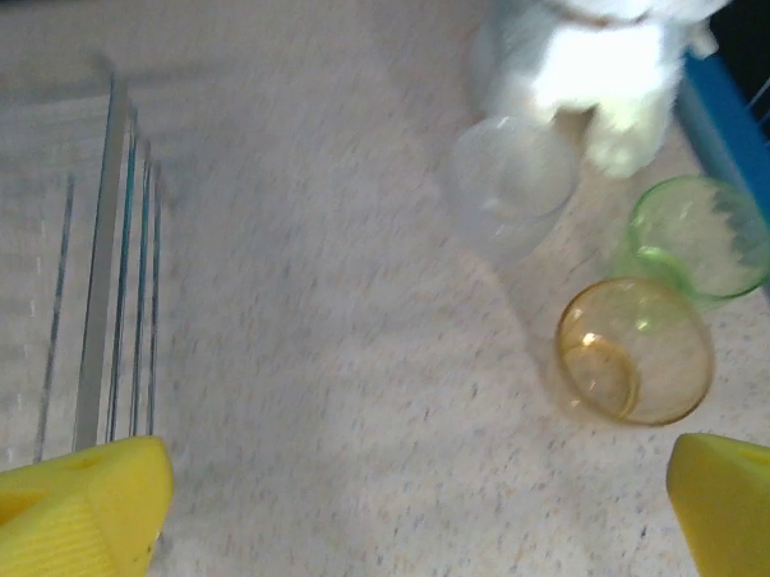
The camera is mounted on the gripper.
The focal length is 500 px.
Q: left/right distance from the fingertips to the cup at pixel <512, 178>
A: Right: 6.8cm.
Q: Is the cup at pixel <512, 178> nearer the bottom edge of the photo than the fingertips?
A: No.
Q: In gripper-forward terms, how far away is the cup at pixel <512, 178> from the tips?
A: 27.4cm.
